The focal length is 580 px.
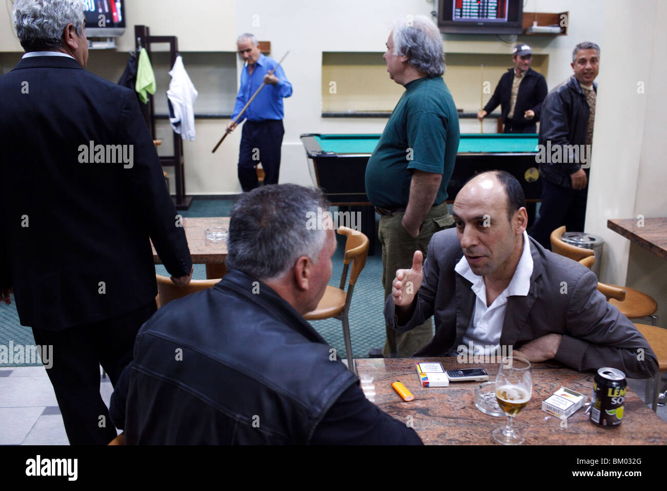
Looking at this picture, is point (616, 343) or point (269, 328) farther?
point (616, 343)

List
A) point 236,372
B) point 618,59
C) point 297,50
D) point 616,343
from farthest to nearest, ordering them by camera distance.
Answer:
point 297,50
point 618,59
point 616,343
point 236,372

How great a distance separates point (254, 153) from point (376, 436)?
16.3ft

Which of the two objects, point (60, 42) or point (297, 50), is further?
point (297, 50)

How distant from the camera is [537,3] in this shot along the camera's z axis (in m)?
6.83

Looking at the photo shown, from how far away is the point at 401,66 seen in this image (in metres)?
2.66

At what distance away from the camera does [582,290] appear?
1.64 m

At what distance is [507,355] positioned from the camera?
66.5 inches

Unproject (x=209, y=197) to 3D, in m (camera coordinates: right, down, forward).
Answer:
(-1.54, -0.59, 7.20)

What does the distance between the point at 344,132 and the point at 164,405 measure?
6257 millimetres

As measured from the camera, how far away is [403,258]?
2809mm

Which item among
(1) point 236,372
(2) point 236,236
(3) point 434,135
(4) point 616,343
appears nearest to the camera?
(1) point 236,372

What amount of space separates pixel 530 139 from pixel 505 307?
4.61m

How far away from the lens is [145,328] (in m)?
1.15

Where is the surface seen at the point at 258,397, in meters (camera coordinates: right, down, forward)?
(-0.13, 0.25, 0.97)

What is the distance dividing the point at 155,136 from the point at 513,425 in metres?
6.40

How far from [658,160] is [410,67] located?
5.28ft

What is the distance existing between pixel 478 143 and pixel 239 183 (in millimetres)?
2993

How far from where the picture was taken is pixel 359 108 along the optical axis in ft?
24.2

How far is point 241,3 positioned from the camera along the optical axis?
6.55 meters

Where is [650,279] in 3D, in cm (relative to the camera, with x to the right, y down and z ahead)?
(184, 20, 337)

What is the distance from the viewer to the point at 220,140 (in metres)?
6.40
